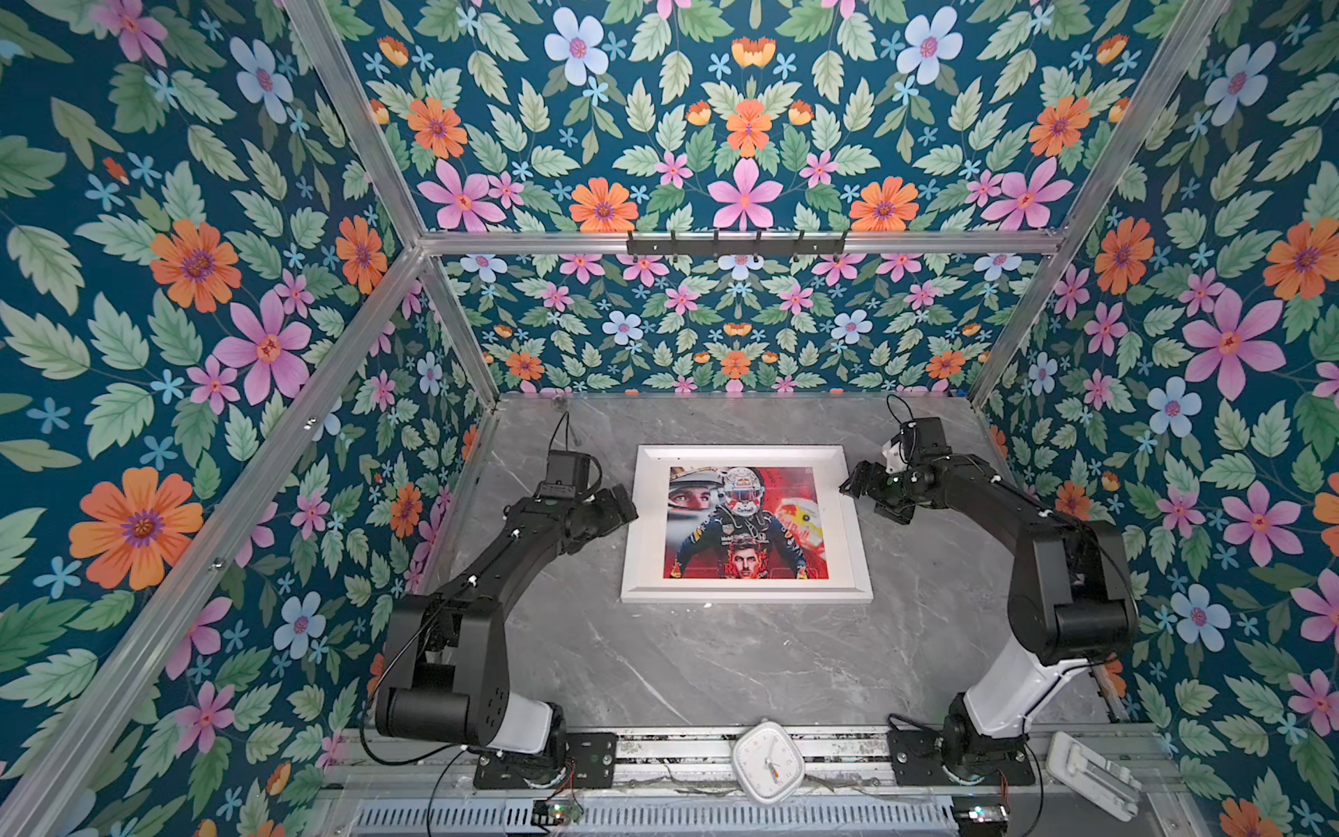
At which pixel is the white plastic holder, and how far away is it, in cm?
(1072, 762), 72.8 cm
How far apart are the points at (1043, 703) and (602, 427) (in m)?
0.912
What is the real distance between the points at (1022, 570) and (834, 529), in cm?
48.0
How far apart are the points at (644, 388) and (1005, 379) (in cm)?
84.0
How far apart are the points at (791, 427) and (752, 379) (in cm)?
15.4
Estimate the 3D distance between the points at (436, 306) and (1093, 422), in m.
1.262
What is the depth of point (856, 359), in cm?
118.6
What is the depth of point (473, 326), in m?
1.110
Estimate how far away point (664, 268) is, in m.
1.004
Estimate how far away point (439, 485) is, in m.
1.062
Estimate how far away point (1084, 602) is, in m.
0.497
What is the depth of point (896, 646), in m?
0.858
